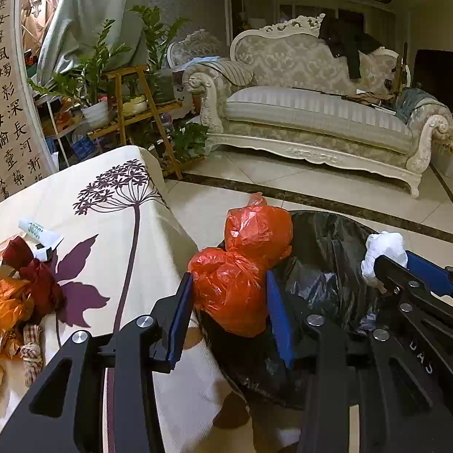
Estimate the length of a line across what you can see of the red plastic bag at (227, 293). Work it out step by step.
Physical size ≈ 4.4 cm
Edges: (225, 251), (230, 332)
Size in the image = √((230 − 225)² + (332 − 251)²) = 81 px
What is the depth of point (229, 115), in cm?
137.5
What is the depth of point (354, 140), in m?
1.180
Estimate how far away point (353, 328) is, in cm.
25.3
